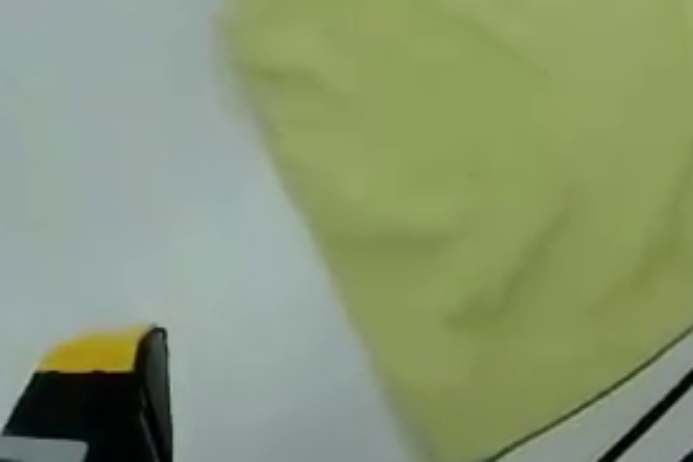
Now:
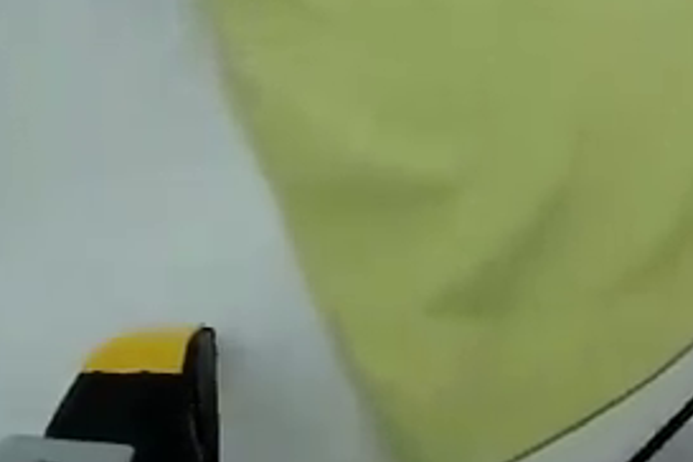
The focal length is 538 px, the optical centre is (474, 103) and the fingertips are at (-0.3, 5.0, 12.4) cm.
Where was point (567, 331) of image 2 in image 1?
[556, 339]
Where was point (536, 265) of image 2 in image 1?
[528, 288]
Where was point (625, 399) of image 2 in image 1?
[611, 392]
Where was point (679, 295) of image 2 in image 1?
[655, 305]
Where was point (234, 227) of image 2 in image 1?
[281, 270]
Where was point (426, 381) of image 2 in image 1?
[437, 382]
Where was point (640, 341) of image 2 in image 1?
[622, 345]
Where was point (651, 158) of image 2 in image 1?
[627, 196]
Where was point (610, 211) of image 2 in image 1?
[591, 242]
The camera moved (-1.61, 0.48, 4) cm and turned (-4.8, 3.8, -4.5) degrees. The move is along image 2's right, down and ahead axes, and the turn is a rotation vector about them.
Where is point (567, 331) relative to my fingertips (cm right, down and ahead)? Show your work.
In image 1: (556, 339)
Lens distortion: large, but it mostly cancels out here
With the camera's turn undone = (556, 339) rotated by (4.8, -3.8, 4.5) degrees = (502, 290)
Disparity in x = 502 − 567 = -65 px
Pixels from centre = 502 − 474 = 28 px
Depth = (focal length × move right − pixels from centre × move ahead) ÷ disparity = (538 × (-1.61) − 28 × 4) ÷ (-65) = (-866.18 − 112) ÷ (-65) = -978.18 ÷ (-65) = 15.0 cm
Right of the camera ≈ 2.8 cm
Down from the camera ≈ 6.8 cm
Offset = (right, down, depth) − fingertips = (2.8, 6.8, 15.0) − (-0.3, 5.0, 12.4) = (3.1, 1.8, 2.6) cm
Between the fingers? no
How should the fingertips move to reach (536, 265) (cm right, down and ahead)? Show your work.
In image 1: (528, 288)
Lens distortion: small
With the camera's turn undone = (528, 288) rotated by (4.8, -3.8, 4.5) degrees = (479, 241)
Disparity in x = 479 − 536 = -57 px
Pixels from centre = 479 − 474 = 5 px
Depth = (focal length × move right − pixels from centre × move ahead) ÷ disparity = (538 × (-1.61) − 5 × 4) ÷ (-57) = (-866.18 − 20) ÷ (-57) = -886.18 ÷ (-57) = 15.5 cm
Right of the camera ≈ 1.9 cm
Down from the camera ≈ 4.8 cm
Offset = (right, down, depth) − fingertips = (1.9, 4.8, 15.5) − (-0.3, 5.0, 12.4) = (2.2, -0.2, 3.1) cm
Between the fingers? no
